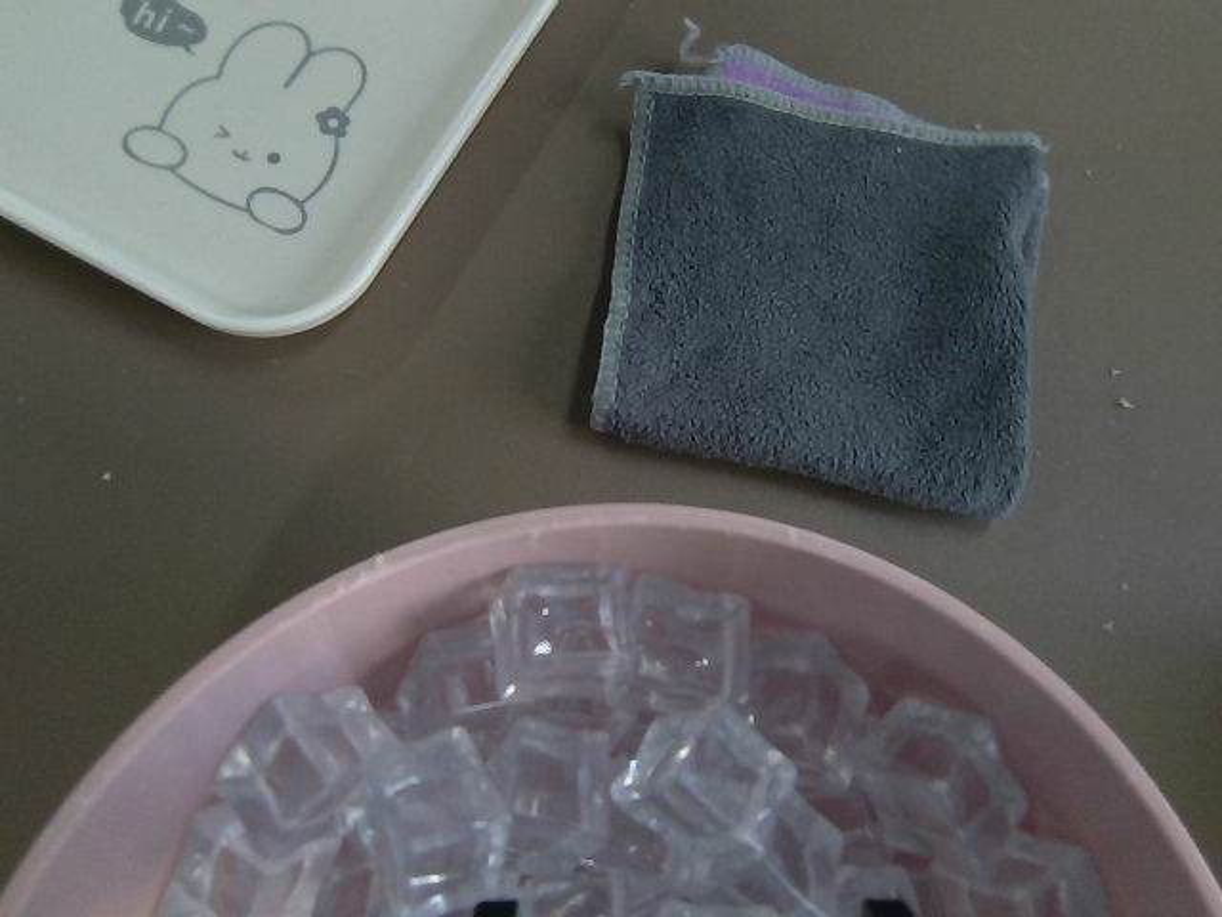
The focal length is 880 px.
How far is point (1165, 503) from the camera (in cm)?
26.0
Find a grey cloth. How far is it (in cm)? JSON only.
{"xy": [825, 272], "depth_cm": 26.0}
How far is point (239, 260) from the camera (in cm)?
25.4
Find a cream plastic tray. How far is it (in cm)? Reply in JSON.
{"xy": [235, 153], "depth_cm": 26.3}
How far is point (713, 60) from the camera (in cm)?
27.3
